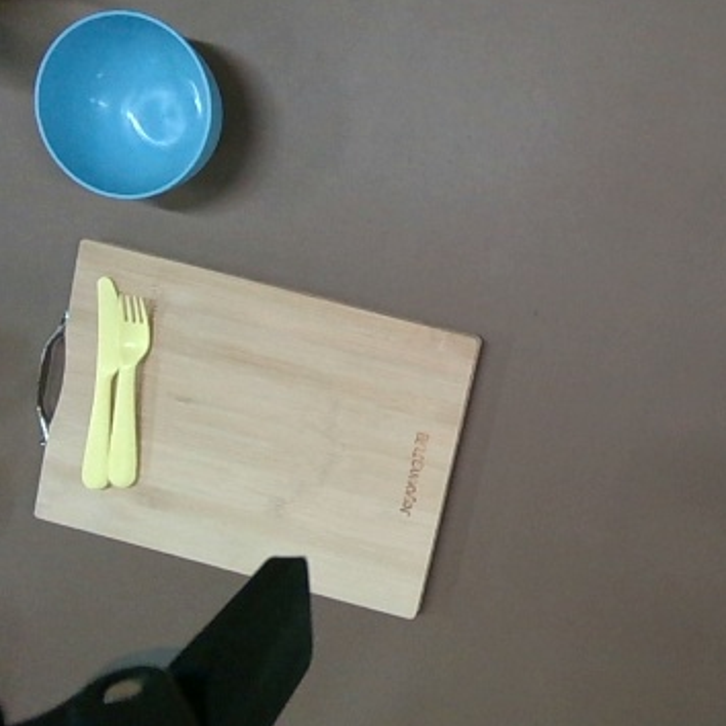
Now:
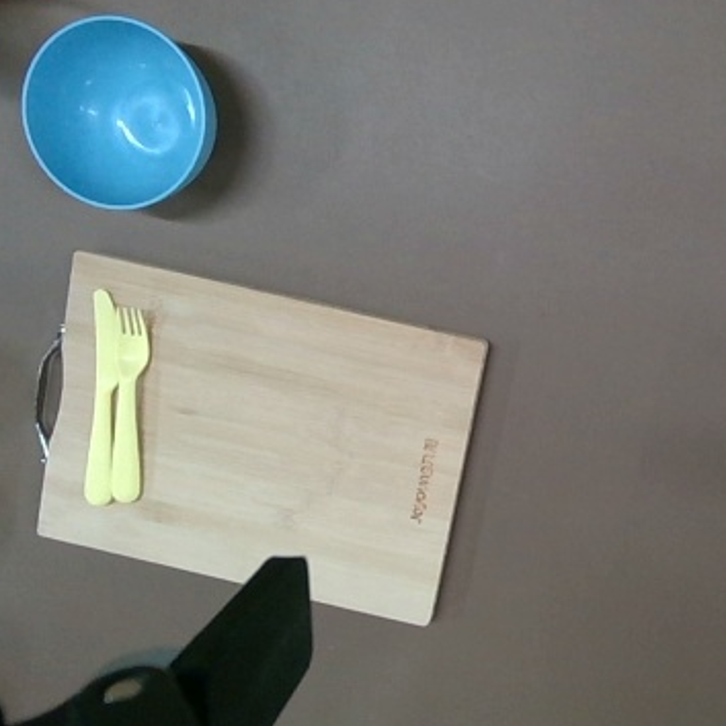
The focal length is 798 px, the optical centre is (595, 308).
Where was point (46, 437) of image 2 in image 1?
[46, 421]
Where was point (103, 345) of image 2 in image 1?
[105, 332]
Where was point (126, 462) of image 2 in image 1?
[123, 447]
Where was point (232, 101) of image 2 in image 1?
[238, 96]
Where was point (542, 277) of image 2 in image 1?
[536, 277]
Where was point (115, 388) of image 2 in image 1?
[116, 374]
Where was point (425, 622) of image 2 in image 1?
[412, 614]
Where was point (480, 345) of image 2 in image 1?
[474, 342]
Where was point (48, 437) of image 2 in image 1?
[48, 421]
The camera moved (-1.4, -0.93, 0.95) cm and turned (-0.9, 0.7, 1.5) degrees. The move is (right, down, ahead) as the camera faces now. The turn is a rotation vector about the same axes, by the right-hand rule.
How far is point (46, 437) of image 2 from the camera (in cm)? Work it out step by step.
Same point in image 1: (46, 421)
Lens distortion: small
With the camera's turn undone = (46, 421) rotated by (0.9, -0.7, -1.5) degrees = (36, 424)
Disparity in y = 424 - 437 = -13 px
Pixels from centre = 424 - 308 = 116 px
Depth = (focal length * move down - pixels from centre * move ahead) / disparity = (798 * (-0.93) - 116 * 0.95) / (-13) = (-742.14 - 110.2) / (-13) = -852.34 / (-13) = 65.6 cm
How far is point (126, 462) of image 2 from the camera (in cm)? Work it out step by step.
Same point in image 1: (123, 447)
Lens distortion: small
With the camera's turn undone = (123, 447) rotated by (0.9, -0.7, -1.5) degrees = (115, 448)
Disparity in y = 448 - 462 = -14 px
Pixels from centre = 448 - 308 = 140 px
Depth = (focal length * move down - pixels from centre * move ahead) / disparity = (798 * (-0.93) - 140 * 0.95) / (-14) = (-742.14 - 133) / (-14) = -875.14 / (-14) = 62.5 cm
